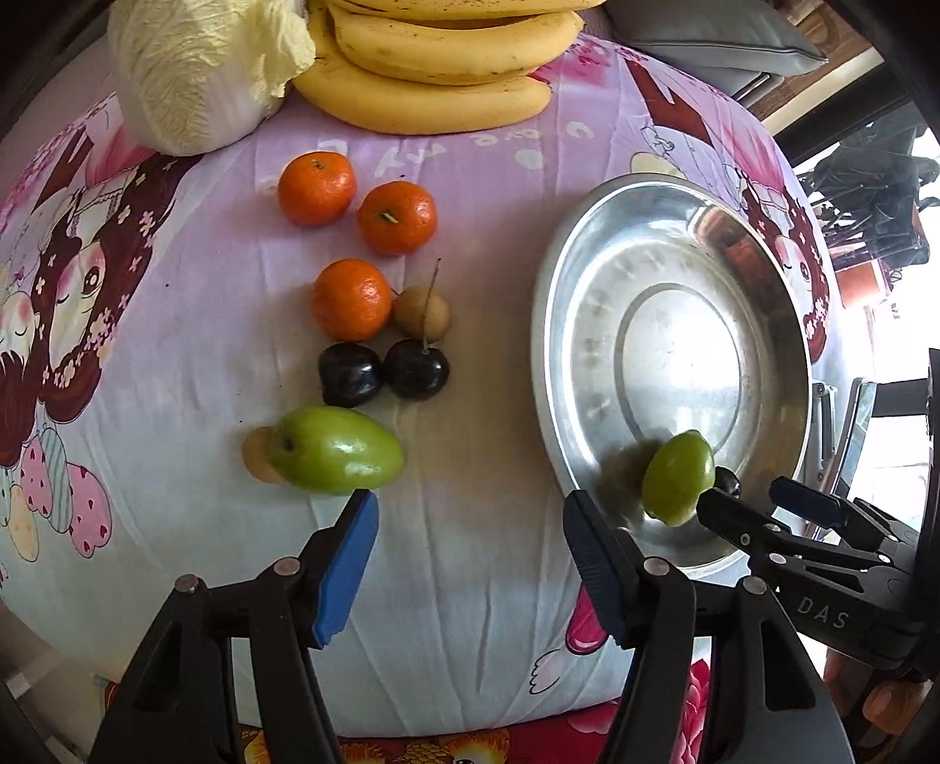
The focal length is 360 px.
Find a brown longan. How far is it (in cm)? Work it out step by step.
Pixel: (422, 314)
Edge pixels: (401, 293), (444, 333)
Apparent span = √((444 - 401)² + (333 - 293)²) = 59 px
Real span ≈ 2.3 cm
Depth = focal length · real span / apparent span = 360 · 2.3 / 59 = 14.0 cm
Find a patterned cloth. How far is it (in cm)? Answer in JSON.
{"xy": [481, 586], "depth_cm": 13.8}
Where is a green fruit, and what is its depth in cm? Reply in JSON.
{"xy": [680, 477], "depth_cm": 13.5}
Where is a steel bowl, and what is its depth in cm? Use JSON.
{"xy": [565, 329], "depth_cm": 14.9}
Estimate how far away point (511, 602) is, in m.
0.140
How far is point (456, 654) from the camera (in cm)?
13.4
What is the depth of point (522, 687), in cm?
13.7
